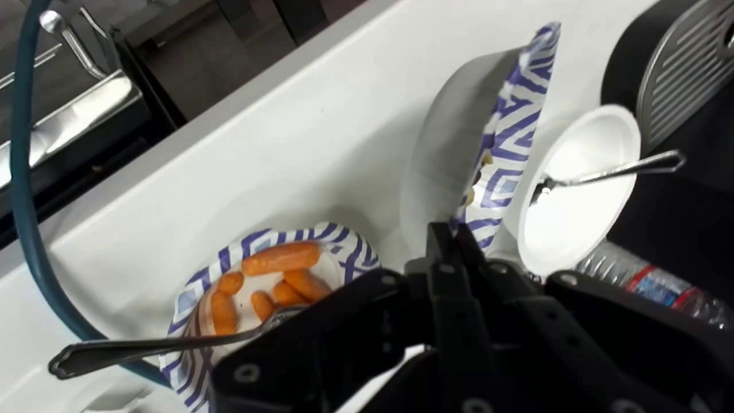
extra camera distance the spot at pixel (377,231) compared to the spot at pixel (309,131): 6.3 cm.
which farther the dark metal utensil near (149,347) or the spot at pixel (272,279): The spot at pixel (272,279).
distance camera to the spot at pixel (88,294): 23.9 cm.
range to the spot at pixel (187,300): 23.3 cm.
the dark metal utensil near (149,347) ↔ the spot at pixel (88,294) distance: 5.3 cm.
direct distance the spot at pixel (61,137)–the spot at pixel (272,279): 15.3 cm.
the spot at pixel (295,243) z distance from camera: 28.2 cm.
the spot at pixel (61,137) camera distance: 24.9 cm.
